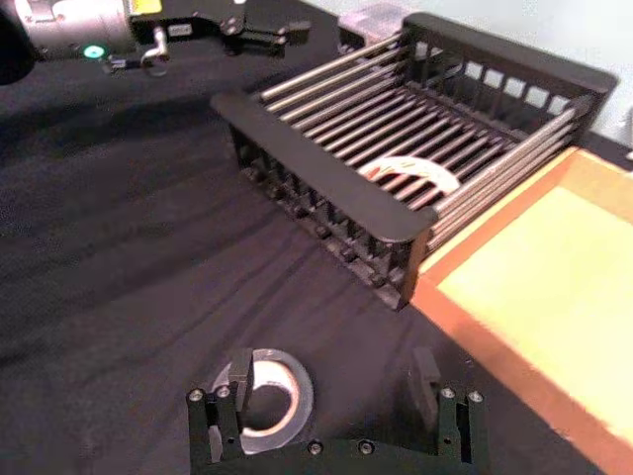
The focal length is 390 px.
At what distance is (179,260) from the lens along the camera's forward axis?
0.322 meters

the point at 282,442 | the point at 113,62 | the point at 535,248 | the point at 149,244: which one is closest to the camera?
the point at 282,442

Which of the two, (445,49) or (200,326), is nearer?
(200,326)

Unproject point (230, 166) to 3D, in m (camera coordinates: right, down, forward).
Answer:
(-0.090, -0.079, 0.400)

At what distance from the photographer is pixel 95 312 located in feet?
0.966

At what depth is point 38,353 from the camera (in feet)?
0.901

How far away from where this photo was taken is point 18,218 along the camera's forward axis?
37.0 cm

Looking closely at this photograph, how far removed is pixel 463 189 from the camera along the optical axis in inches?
9.67

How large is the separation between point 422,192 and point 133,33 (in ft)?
0.942

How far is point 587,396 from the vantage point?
23.2 centimetres

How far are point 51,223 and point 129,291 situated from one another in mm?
129

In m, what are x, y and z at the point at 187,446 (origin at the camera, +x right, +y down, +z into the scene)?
(-0.078, 0.120, 0.229)

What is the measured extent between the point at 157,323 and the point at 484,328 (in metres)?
0.223

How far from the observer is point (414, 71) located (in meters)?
0.450

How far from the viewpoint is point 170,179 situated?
1.290 feet

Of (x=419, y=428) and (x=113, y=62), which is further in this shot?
(x=113, y=62)

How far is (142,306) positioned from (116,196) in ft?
0.468

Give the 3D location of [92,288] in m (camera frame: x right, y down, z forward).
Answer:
(-0.181, 0.036, 0.309)

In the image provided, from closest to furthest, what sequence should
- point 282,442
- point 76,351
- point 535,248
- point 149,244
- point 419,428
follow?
point 282,442 → point 419,428 → point 76,351 → point 535,248 → point 149,244

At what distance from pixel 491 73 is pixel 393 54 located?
0.440 feet

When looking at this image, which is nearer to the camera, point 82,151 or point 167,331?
point 167,331

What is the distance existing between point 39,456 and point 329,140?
1.136 ft

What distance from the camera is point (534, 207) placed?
0.335 meters
